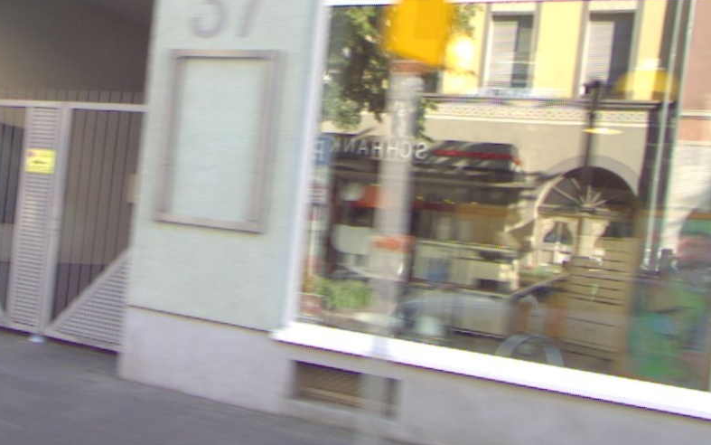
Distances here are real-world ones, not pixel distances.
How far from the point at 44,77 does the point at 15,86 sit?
0.53 metres

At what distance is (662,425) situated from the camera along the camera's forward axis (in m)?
5.40

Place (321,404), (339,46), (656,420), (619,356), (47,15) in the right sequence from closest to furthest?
(656,420) → (321,404) → (339,46) → (619,356) → (47,15)

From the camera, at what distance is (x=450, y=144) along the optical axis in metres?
11.6

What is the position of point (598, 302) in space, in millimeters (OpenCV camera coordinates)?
(1789, 590, 7354)

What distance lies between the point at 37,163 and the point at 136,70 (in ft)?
13.6

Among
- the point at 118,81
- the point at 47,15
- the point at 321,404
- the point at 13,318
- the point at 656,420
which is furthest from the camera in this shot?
the point at 118,81

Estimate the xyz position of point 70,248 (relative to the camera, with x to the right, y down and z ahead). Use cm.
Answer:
(-352, 30, 1060)

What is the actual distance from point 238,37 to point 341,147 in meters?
2.12

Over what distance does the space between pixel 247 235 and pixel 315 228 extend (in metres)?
0.56

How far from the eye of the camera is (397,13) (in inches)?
121

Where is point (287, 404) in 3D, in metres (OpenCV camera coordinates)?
(-0.47, 1.19, 6.08)

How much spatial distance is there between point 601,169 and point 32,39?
25.9 ft

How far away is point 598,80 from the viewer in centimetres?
1244

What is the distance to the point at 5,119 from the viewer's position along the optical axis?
9.29m

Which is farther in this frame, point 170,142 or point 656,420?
point 170,142

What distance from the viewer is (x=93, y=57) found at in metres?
10.7

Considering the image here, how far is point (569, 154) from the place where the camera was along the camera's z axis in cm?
1336

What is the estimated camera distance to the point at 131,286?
6.50 metres

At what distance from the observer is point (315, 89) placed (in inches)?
248

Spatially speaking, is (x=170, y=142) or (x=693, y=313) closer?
(x=693, y=313)

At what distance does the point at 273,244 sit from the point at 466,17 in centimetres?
313
